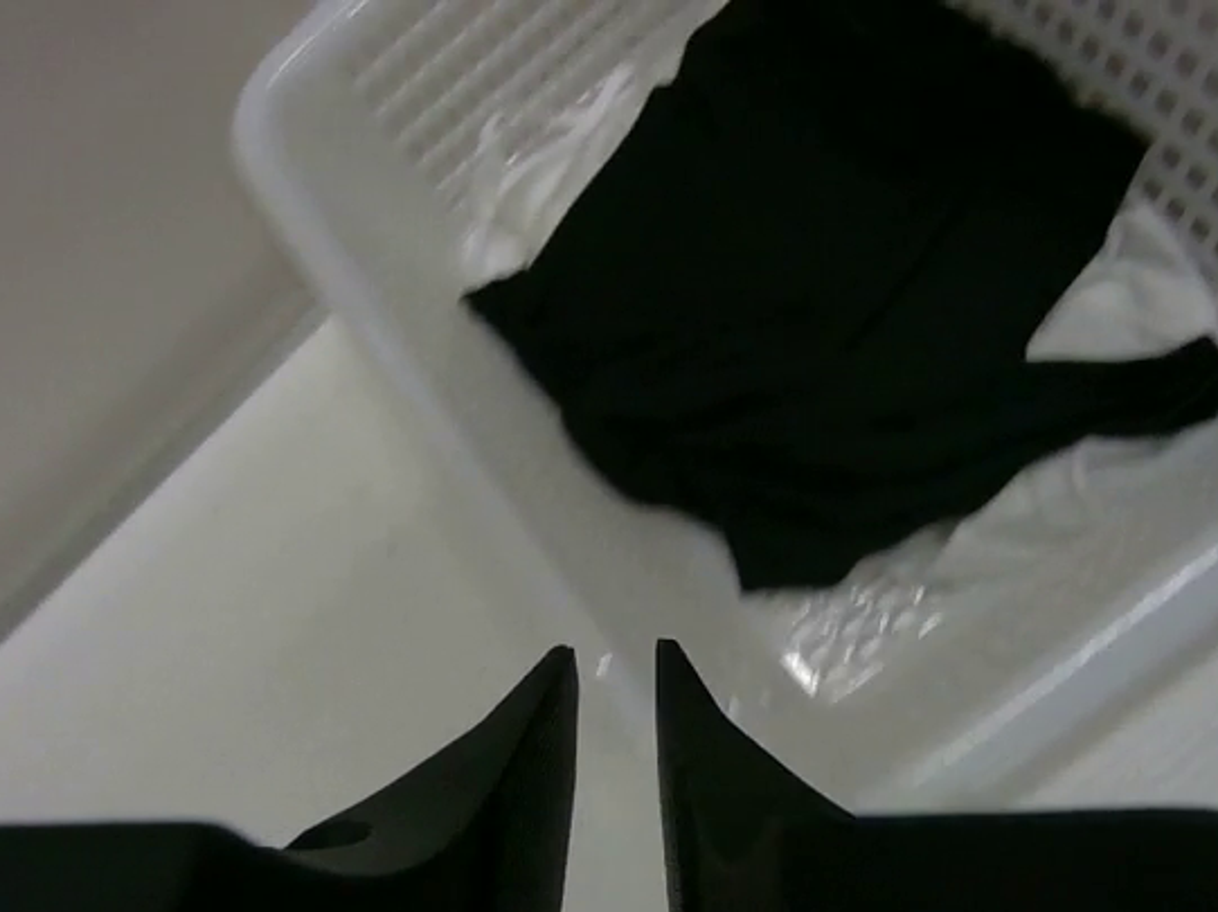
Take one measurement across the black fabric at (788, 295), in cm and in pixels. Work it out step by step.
Physical span ≈ 22.1 cm
Endpoints: (559, 404), (1131, 133)
Apparent span = √((1131 − 559)² + (404 − 133)²) = 633 px
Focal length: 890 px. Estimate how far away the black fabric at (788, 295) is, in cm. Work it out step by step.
Depth = focal length × physical span ÷ apparent span = 890 × 22.1 ÷ 633 = 31.1 cm
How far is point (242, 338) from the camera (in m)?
0.440
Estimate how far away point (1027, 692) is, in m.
0.208
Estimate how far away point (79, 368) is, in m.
0.402
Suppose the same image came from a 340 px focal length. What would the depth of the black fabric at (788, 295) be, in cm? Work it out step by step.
Depth = focal length × physical span ÷ apparent span = 340 × 22.1 ÷ 633 = 11.9 cm
